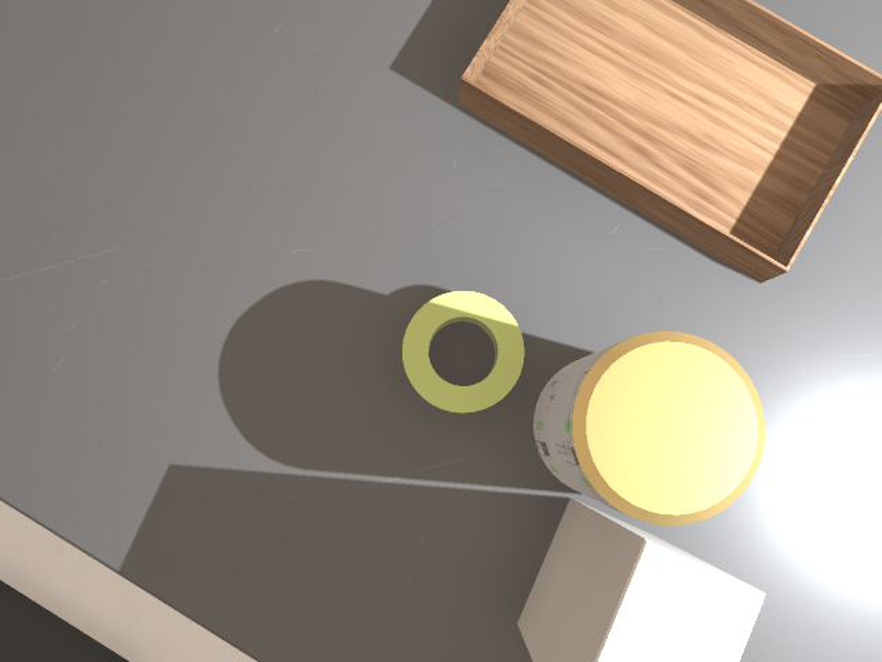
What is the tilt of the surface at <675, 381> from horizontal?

0°.

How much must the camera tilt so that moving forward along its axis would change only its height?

6°.

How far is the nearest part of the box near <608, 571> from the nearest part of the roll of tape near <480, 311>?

5.7 cm.

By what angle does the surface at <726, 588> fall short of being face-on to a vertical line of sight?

1°.

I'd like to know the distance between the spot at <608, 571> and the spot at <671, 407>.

5.9 cm.

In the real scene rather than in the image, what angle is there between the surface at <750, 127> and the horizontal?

0°.

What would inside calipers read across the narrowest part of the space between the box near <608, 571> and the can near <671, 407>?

0.4 cm.

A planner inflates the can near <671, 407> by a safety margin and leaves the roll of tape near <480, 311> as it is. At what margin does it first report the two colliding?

1.4 cm.

